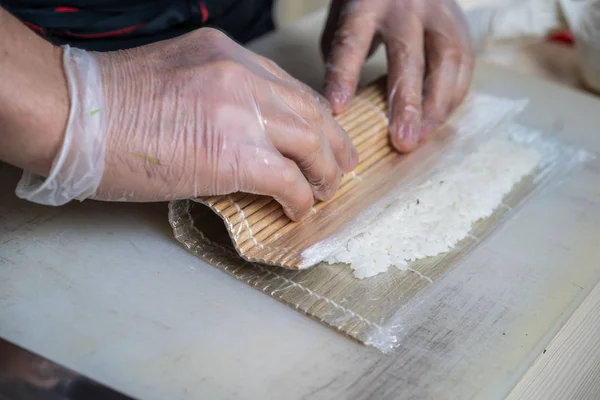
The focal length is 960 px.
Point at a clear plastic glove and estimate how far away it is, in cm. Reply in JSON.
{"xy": [191, 128], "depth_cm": 52.0}
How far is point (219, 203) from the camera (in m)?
0.553
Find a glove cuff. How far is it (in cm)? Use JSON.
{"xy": [76, 142], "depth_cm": 50.4}
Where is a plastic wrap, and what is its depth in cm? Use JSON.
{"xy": [356, 211], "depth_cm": 58.9}
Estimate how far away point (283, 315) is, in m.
0.541
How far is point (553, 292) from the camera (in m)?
0.564
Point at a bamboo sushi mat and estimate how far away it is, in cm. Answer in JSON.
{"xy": [283, 234], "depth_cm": 56.8}
